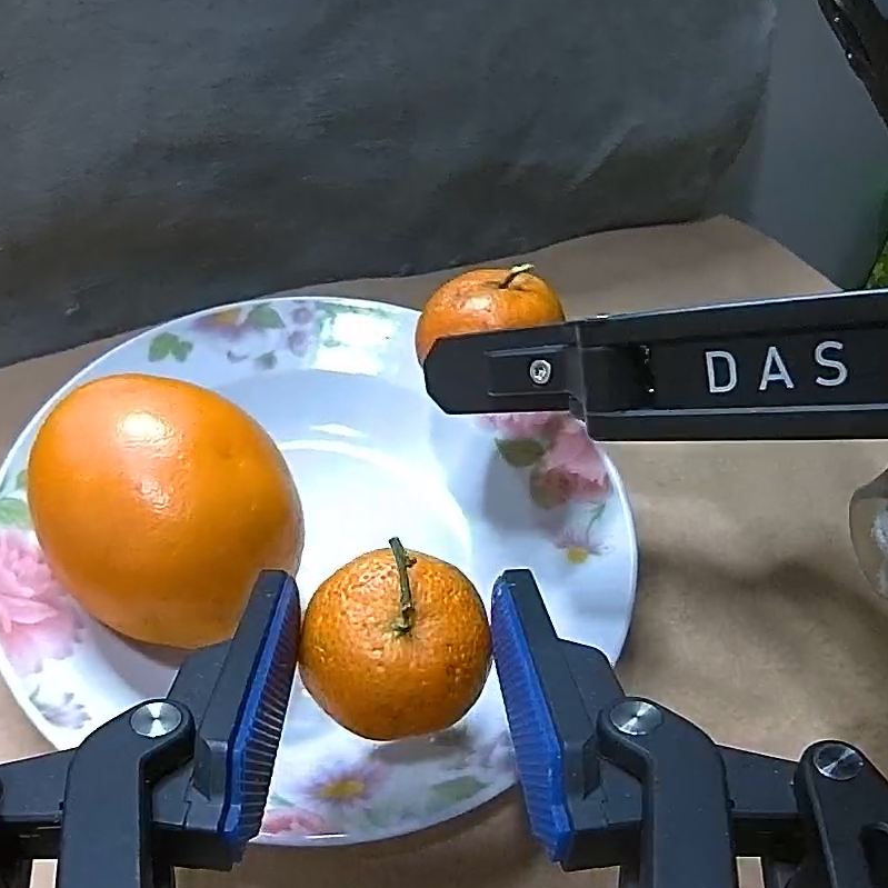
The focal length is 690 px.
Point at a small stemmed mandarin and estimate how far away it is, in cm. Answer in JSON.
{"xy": [393, 648], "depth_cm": 10.8}
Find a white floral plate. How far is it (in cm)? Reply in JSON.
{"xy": [363, 386], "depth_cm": 23.0}
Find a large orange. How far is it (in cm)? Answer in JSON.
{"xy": [159, 509], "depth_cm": 13.7}
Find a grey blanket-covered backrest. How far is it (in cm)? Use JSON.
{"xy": [143, 76], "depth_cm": 19.8}
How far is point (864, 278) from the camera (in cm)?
59.5
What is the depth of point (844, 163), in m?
0.451
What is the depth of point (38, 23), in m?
0.168
